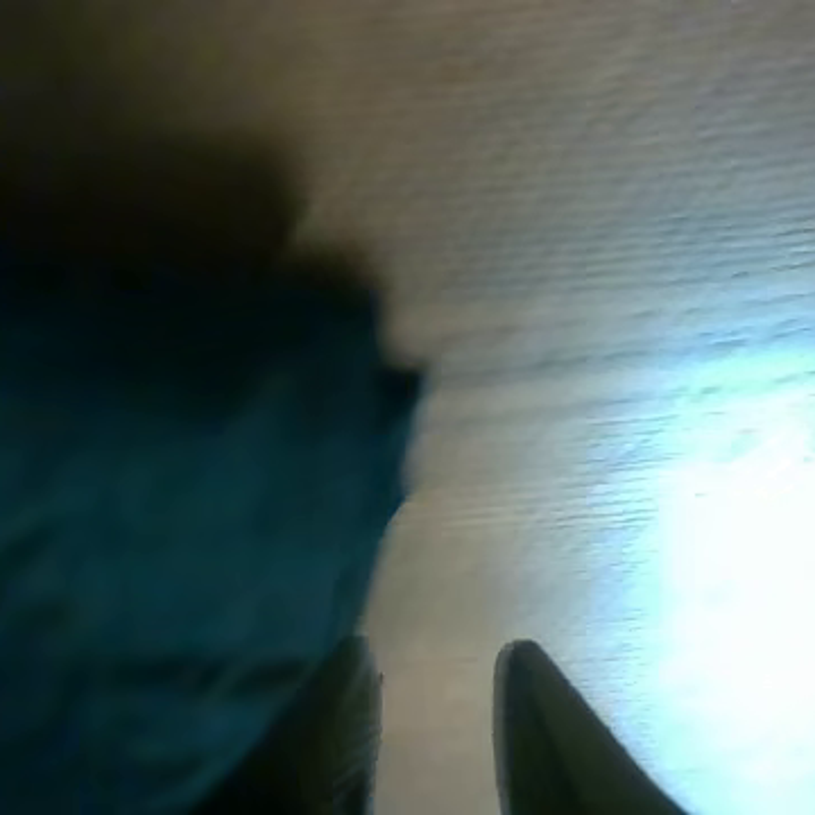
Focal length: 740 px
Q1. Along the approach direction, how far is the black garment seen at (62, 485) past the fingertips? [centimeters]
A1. Approx. 6.8 centimeters.

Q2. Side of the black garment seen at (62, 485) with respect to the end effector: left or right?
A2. Left.

